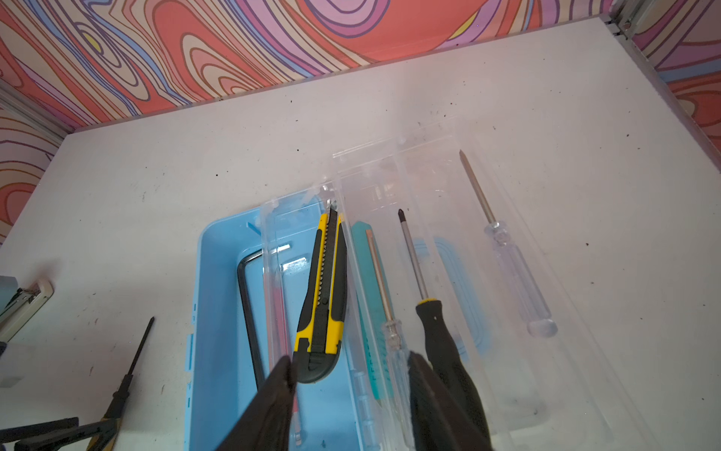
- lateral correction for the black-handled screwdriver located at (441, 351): Right by 6.0 cm
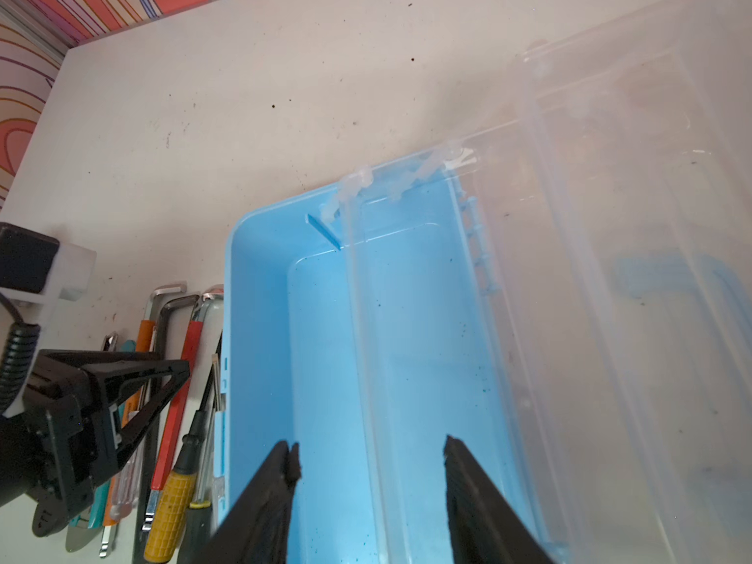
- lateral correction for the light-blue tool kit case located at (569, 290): Right by 13.5 cm
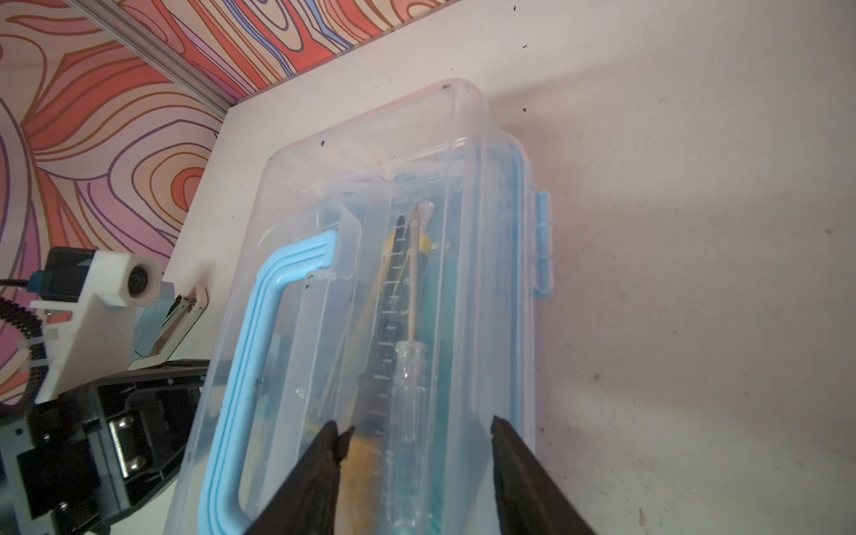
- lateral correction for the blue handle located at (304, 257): Left by 4.9 cm
